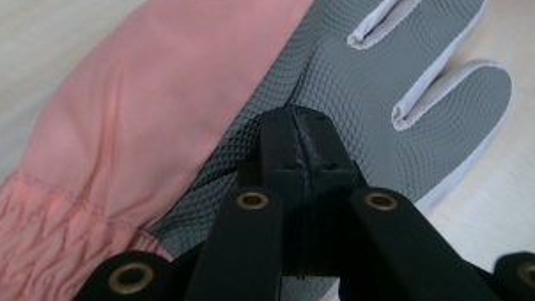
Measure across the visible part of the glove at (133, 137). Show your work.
Actual span ≈ 4.8 cm
Edge pixels: (71, 76), (185, 189)
Span in the image = √((185 - 71)² + (189 - 76)²) = 161 px
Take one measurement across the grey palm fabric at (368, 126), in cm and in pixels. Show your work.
Actual span ≈ 6.6 cm
Edge pixels: (277, 63), (452, 184)
Span in the image = √((452 - 277)² + (184 - 63)²) = 213 px
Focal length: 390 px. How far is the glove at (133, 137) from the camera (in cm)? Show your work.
Depth = focal length · actual span / span in the image = 390 · 4.8 / 161 = 11.6 cm
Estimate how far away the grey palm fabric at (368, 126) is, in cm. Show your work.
Depth = focal length · actual span / span in the image = 390 · 6.6 / 213 = 12.1 cm
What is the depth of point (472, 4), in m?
0.15
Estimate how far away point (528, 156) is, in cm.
14.8
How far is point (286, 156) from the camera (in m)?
0.09
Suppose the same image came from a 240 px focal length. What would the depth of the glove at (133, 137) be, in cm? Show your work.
Depth = focal length · actual span / span in the image = 240 · 4.8 / 161 = 7.2 cm
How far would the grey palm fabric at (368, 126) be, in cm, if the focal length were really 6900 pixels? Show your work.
Depth = focal length · actual span / span in the image = 6900 · 6.6 / 213 = 213.8 cm
